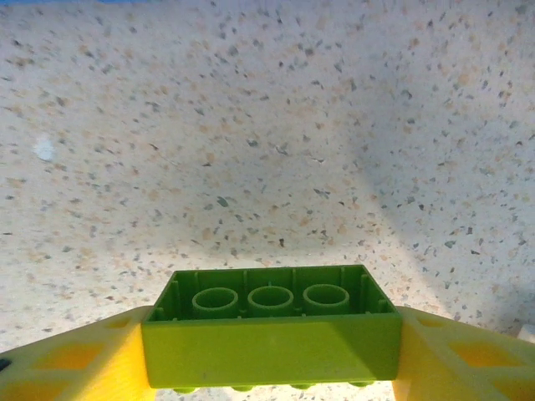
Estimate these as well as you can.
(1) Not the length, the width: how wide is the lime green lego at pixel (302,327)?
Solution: Approximately 35mm.
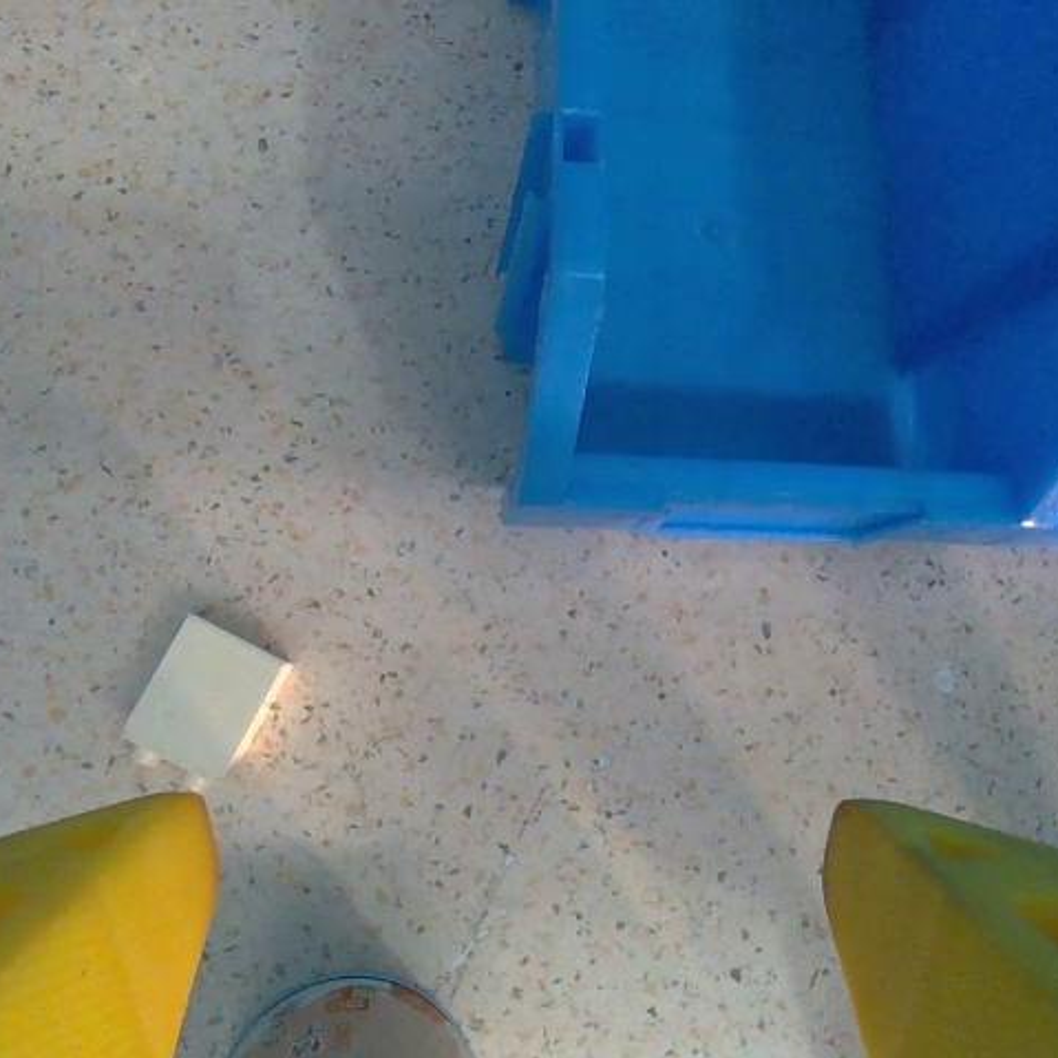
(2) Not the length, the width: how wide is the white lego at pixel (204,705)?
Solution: Approximately 33mm.
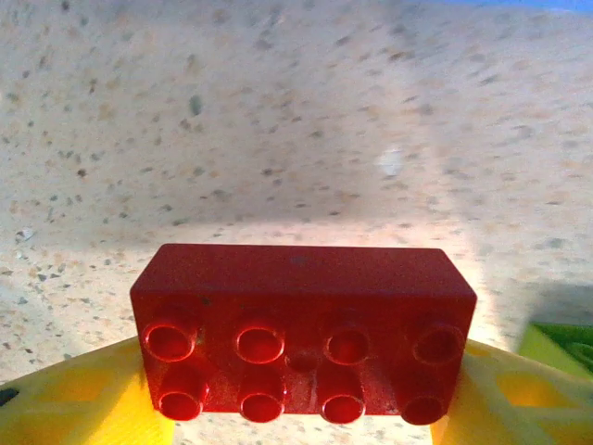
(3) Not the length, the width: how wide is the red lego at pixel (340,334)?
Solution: Approximately 36mm.
